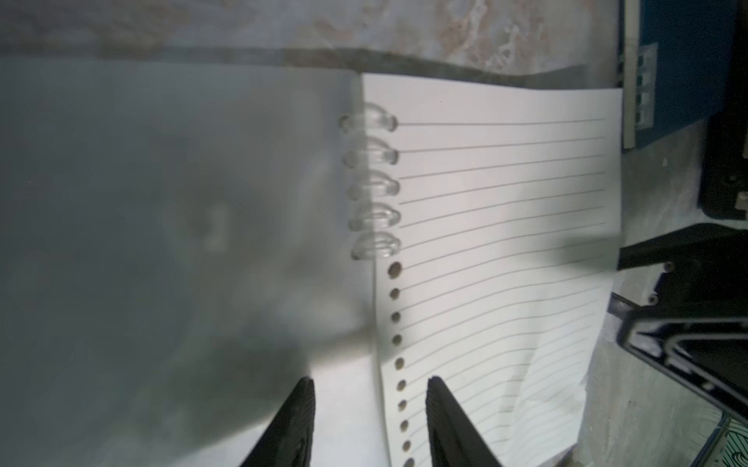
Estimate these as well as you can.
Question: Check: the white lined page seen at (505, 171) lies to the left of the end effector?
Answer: no

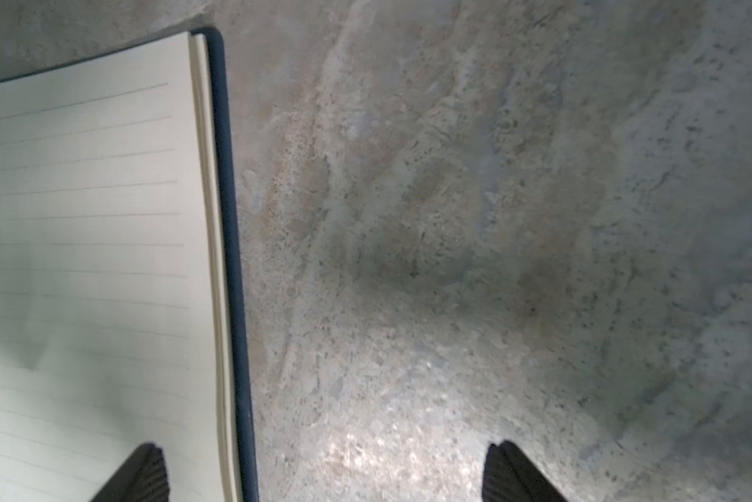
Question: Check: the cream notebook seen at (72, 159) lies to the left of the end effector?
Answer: yes

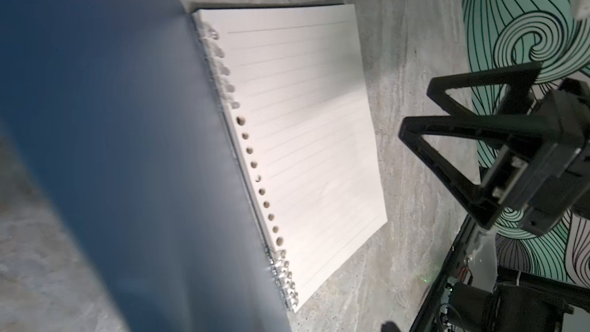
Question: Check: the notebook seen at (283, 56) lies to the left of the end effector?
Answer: yes

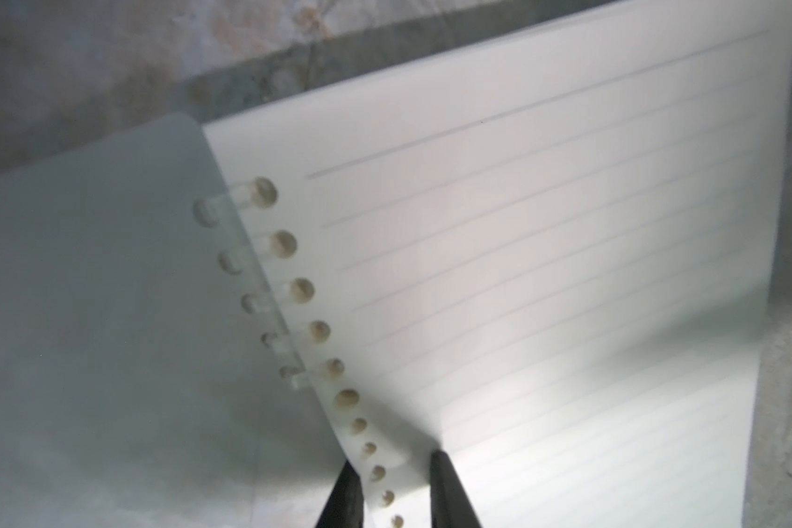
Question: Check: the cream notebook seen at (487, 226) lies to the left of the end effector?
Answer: no

